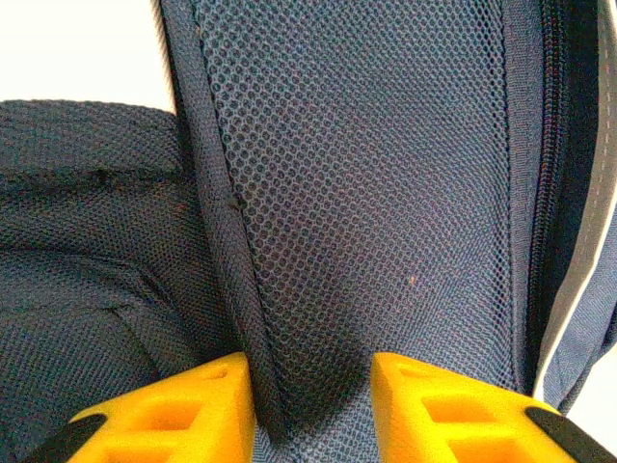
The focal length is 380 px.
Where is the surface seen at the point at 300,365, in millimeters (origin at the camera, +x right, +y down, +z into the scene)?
(-2, 32, 88)

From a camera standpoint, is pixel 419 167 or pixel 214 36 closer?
pixel 214 36

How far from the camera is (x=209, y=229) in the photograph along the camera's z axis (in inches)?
3.22

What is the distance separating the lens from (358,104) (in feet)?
0.300

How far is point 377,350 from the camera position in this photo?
9.9 cm

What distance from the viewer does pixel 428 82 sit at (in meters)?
0.099

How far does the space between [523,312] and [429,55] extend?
3.40 inches

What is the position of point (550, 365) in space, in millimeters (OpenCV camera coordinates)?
(85, 48, 132)

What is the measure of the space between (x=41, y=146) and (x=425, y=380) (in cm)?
8.5

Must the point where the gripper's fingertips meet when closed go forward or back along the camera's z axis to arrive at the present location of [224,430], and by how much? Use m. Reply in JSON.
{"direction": "back", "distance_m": 0.031}

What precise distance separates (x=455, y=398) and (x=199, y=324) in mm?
57

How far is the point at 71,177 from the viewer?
7.1cm

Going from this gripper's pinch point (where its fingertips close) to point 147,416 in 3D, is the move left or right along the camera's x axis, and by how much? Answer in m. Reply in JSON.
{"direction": "left", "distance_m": 0.031}

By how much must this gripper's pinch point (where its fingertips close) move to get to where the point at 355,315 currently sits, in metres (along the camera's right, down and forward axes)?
(0.010, -0.013, 0.001)

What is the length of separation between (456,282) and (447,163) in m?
0.034

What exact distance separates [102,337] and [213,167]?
45 mm

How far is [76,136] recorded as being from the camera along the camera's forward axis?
0.071 metres

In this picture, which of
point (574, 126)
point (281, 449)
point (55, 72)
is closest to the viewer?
point (55, 72)

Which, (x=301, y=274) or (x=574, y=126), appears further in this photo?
(x=574, y=126)

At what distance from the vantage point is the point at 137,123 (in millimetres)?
75

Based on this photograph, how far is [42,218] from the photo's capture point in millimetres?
72

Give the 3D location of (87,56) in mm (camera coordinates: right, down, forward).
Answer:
(-42, -32, 70)

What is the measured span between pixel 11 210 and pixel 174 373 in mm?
47

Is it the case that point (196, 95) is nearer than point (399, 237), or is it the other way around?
point (196, 95)

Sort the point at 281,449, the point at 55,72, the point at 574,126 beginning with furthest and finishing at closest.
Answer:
the point at 574,126 > the point at 281,449 > the point at 55,72

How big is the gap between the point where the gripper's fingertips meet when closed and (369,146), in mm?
57

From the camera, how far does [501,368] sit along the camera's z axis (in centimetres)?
12.1
